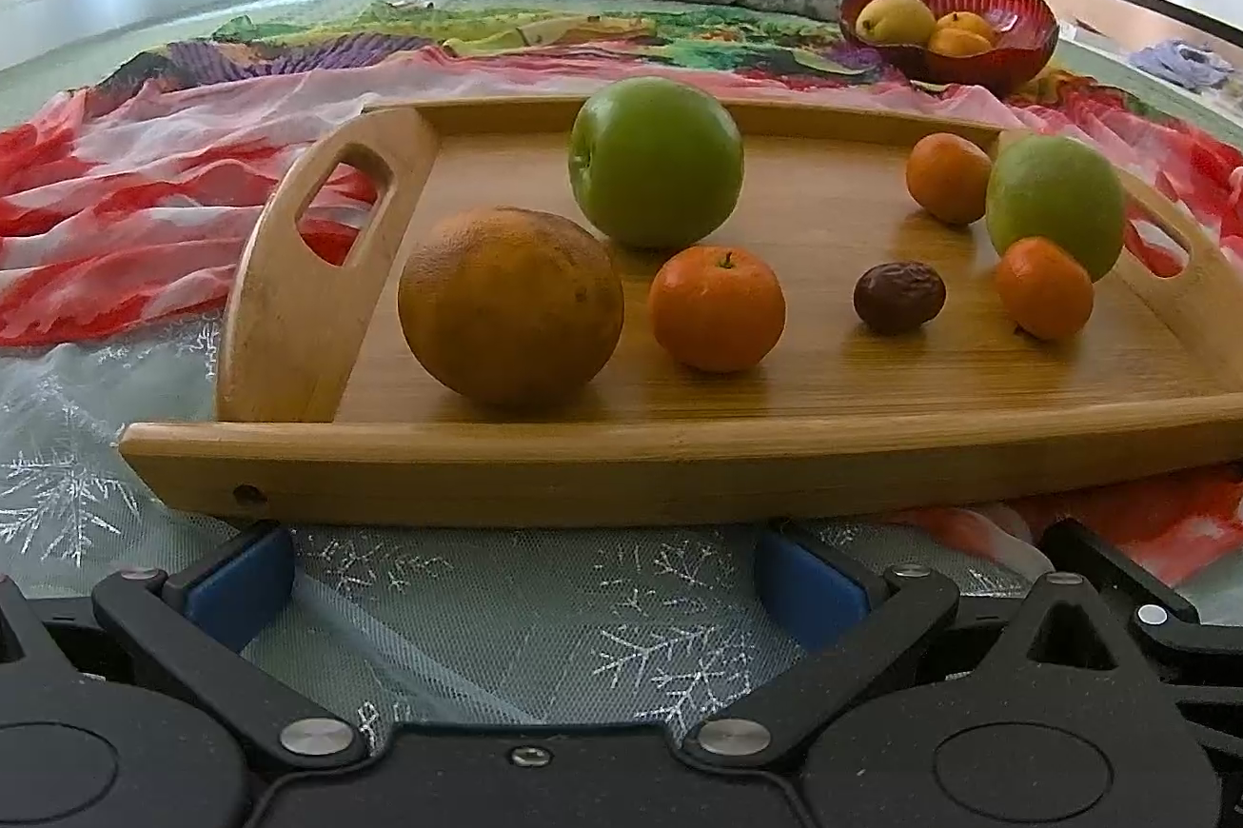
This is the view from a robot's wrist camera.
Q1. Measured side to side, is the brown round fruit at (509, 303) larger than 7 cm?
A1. no

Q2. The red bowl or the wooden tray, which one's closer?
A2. wooden tray

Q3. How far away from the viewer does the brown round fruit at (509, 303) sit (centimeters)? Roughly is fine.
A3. 15

